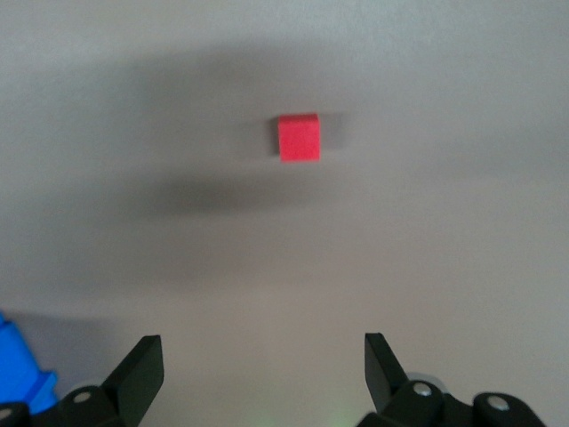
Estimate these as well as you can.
Query: Let me know the depth of the red cube at pixel <299, 131>. Measure in millimeters.
Result: 300 mm
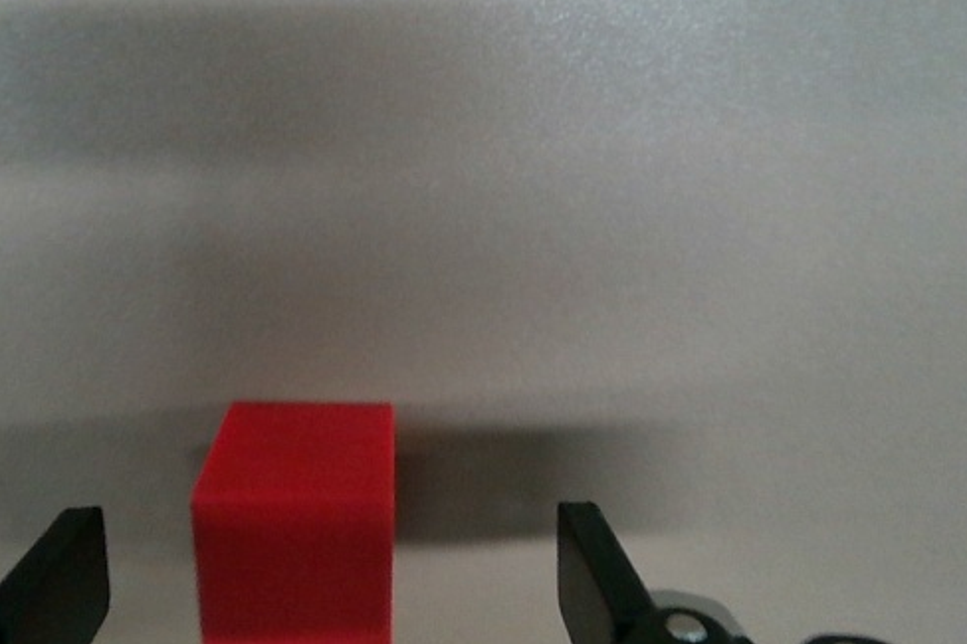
Query: Let me know the depth of the red cube at pixel <292, 504>. Measure in millimeters.
Result: 132 mm
